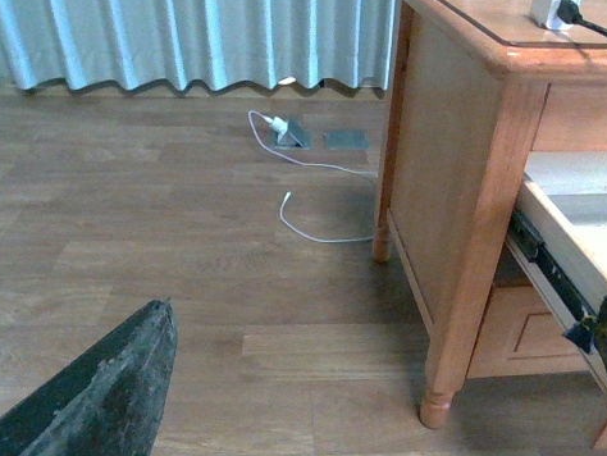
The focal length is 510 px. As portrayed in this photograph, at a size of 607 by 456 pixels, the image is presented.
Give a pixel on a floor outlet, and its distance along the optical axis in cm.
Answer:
(347, 137), 148.5 cm

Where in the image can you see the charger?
(555, 0)

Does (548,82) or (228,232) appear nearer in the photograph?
(548,82)

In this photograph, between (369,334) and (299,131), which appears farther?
(299,131)

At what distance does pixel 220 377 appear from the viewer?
76.0 cm

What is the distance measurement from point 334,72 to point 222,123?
0.470m

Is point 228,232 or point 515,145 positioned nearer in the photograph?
point 515,145

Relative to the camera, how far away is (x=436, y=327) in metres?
0.594

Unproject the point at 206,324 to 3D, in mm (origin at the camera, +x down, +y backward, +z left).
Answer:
(159, -853, 159)

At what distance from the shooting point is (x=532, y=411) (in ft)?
2.266

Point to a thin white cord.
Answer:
(304,160)

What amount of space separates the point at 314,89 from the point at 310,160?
1.924 ft

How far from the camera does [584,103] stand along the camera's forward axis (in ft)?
1.318

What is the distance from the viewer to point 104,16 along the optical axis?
1.592 m

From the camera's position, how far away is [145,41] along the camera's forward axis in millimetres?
1665

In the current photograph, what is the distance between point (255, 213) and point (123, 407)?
1.063 meters

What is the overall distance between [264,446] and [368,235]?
517mm

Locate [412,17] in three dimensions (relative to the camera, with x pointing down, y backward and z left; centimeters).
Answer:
(-27.5, -65.4, -14.3)

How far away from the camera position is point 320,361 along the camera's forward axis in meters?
0.781

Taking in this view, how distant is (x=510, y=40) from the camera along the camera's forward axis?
1.221ft
